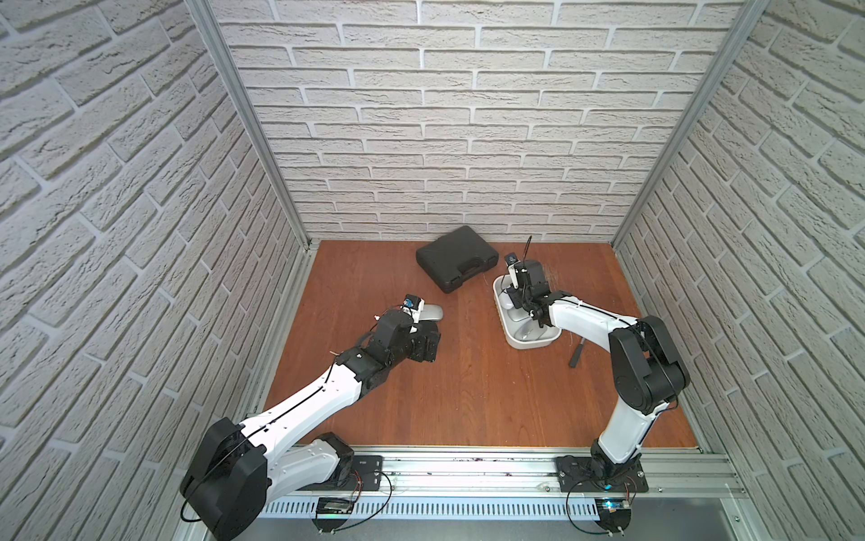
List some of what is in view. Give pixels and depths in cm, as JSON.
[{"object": "aluminium front rail", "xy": [410, 472], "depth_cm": 76.5}, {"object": "black plastic tool case", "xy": [450, 259], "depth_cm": 111.2}]
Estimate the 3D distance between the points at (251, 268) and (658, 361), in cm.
99.2
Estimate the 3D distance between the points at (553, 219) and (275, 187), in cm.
95.8
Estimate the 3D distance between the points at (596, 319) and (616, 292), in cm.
59.4
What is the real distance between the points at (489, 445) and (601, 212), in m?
0.864
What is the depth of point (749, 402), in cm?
72.2
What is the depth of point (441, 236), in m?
1.208
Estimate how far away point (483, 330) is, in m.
1.002
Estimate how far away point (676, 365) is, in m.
0.511
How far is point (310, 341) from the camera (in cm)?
97.6
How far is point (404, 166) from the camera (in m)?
1.027
